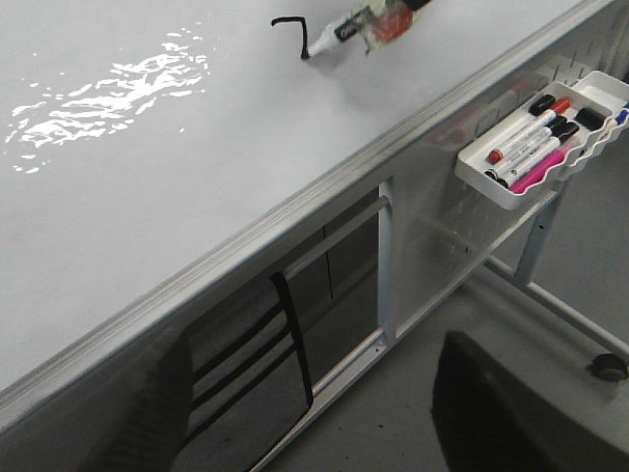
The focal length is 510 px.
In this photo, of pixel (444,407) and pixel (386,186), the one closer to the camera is pixel (444,407).
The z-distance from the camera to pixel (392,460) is 101 cm.
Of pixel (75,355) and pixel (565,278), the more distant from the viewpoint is pixel (565,278).
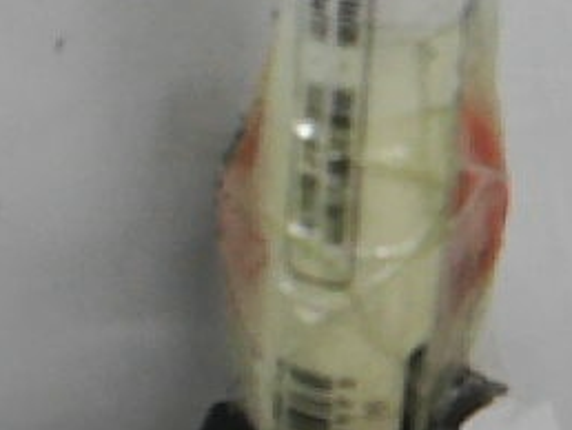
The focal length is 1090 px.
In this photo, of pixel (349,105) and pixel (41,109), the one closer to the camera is pixel (349,105).
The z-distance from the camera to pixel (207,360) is 15 cm.
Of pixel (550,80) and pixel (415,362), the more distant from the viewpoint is pixel (550,80).
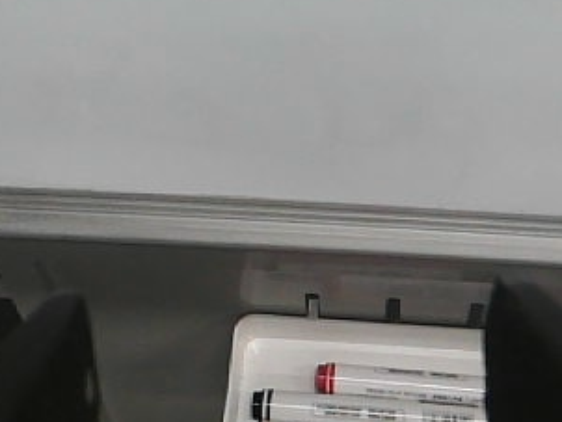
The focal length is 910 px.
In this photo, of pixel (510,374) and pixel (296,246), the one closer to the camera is pixel (510,374).
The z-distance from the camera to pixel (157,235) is 34 cm.
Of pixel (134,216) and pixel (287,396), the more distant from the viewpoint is pixel (287,396).
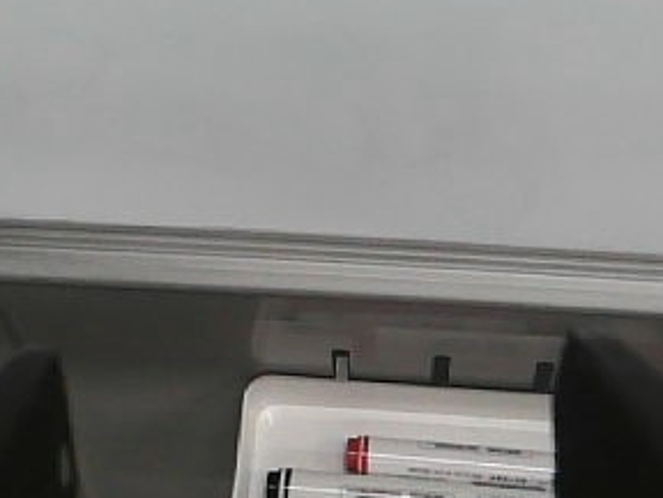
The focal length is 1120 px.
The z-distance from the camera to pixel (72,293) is 35 cm.
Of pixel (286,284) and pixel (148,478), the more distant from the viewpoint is pixel (148,478).
